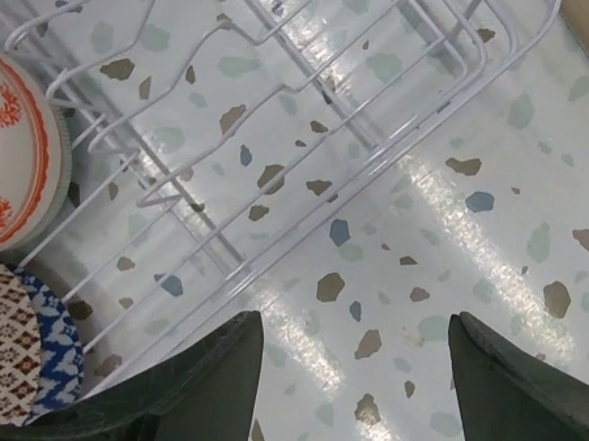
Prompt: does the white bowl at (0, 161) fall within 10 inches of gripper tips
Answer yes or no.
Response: Yes

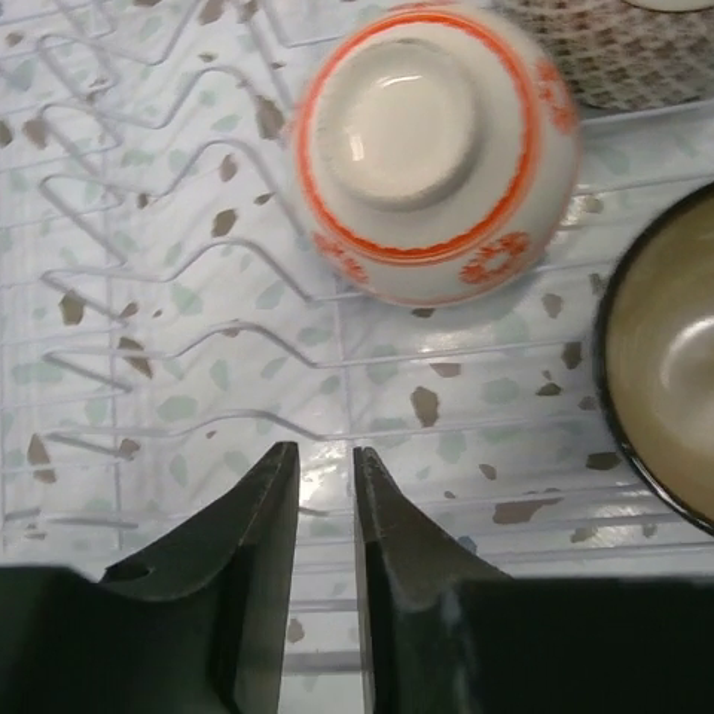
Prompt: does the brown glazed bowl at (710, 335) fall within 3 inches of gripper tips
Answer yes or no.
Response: No

